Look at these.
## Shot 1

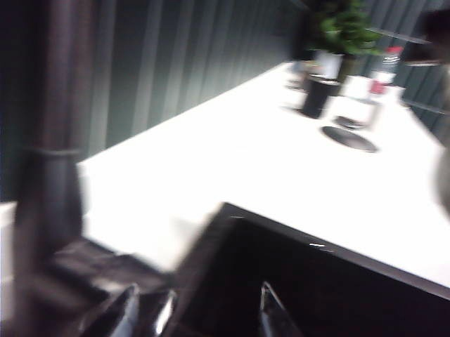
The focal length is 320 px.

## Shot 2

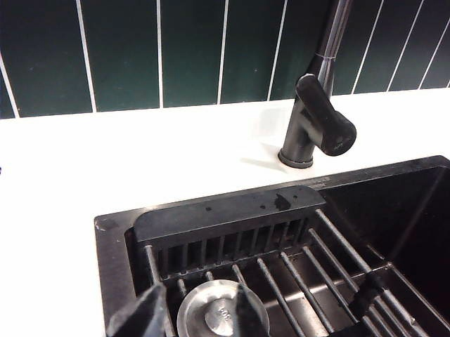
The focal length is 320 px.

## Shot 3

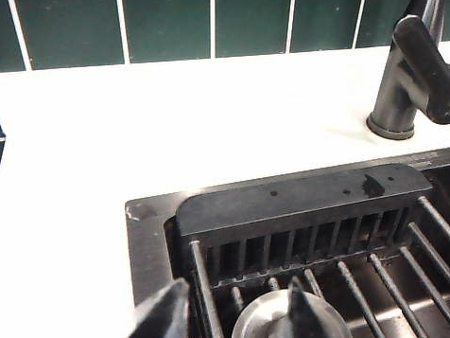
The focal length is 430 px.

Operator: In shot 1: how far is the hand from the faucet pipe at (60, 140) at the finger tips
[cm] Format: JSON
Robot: {"estimate_cm": 9.8}
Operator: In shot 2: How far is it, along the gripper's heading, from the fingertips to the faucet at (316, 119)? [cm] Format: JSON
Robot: {"estimate_cm": 27.0}
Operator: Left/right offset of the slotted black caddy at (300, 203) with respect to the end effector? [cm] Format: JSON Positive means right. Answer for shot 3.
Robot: {"right_cm": 2.3}
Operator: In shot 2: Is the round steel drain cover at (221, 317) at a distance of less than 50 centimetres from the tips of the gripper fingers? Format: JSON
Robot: {"estimate": true}
